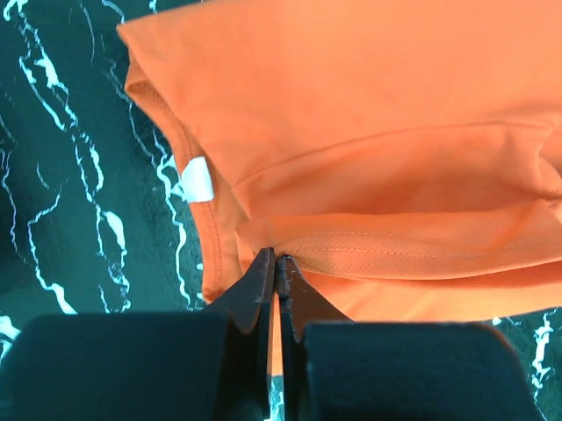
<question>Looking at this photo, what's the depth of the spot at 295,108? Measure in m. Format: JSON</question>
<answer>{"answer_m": 0.190}</answer>
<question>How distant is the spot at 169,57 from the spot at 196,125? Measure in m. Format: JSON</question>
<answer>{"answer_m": 0.037}</answer>
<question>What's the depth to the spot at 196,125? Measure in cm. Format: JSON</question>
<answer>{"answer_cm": 19.1}</answer>
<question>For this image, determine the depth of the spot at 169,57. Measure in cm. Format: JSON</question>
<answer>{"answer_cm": 17.9}</answer>
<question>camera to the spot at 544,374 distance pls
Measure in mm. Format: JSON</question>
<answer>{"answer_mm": 256}</answer>
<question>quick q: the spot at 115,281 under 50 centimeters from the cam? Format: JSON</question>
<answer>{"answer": true}</answer>
